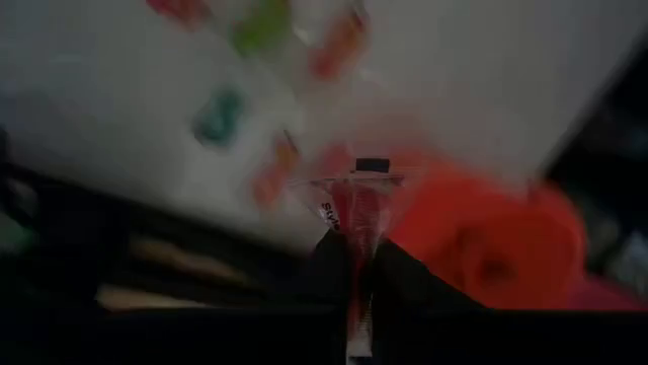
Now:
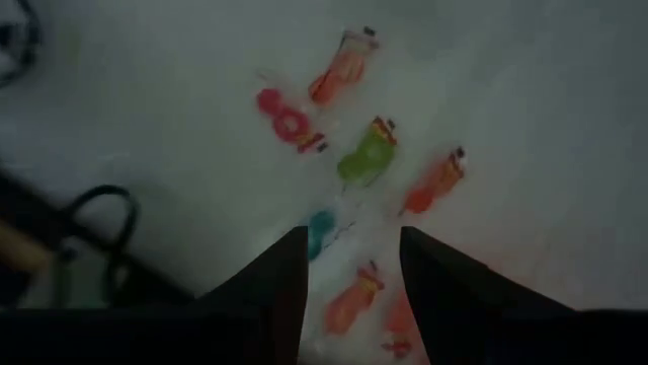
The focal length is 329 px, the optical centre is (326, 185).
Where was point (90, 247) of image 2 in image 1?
out of view
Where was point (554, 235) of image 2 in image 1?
[460, 95]
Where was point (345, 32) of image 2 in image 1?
out of view
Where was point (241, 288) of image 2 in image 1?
on the gripper
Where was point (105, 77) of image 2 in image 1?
out of view
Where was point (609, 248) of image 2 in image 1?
[505, 101]
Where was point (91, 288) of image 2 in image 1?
[3, 219]
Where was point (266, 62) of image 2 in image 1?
out of view
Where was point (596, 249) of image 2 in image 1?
[495, 103]
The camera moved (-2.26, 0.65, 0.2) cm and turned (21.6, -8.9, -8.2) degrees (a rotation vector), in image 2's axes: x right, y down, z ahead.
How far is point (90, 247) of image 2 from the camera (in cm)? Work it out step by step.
In image 1: out of view, so can't triangulate
Depth ≈ 22.4 cm
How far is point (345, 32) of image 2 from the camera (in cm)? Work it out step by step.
In image 1: out of view, so can't triangulate
Depth ≈ 23.3 cm
